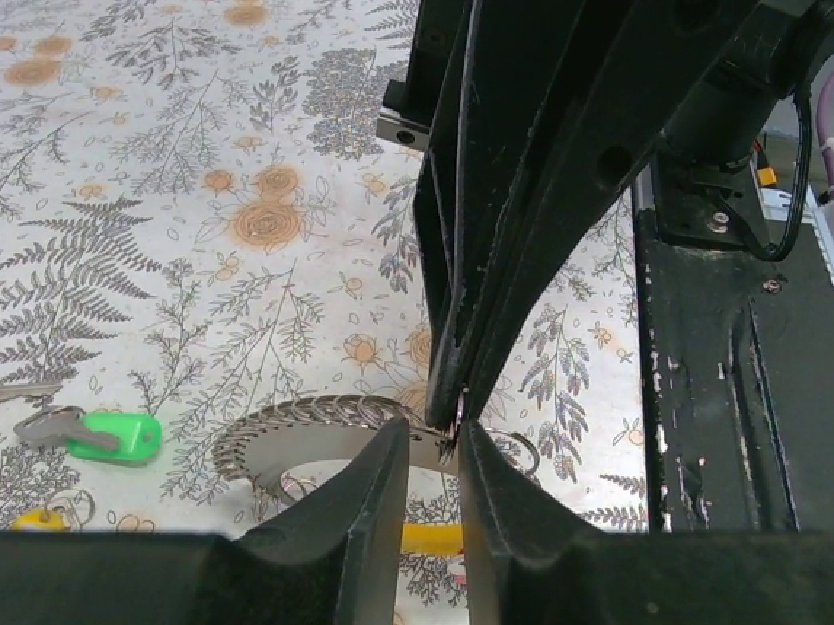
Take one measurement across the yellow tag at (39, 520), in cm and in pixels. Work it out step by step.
Actual span: about 1.9 cm
Endpoints: (16, 520), (64, 520)
Span in the image = 64 - 16 = 48 px
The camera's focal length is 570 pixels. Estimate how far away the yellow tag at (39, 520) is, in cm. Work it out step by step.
Depth = focal length * actual span / span in the image = 570 * 1.9 / 48 = 22.6 cm
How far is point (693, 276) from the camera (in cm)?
34.8
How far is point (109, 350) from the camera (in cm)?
29.5
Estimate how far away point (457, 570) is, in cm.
24.2
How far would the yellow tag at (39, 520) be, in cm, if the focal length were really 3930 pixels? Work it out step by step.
Depth = focal length * actual span / span in the image = 3930 * 1.9 / 48 = 155.6 cm
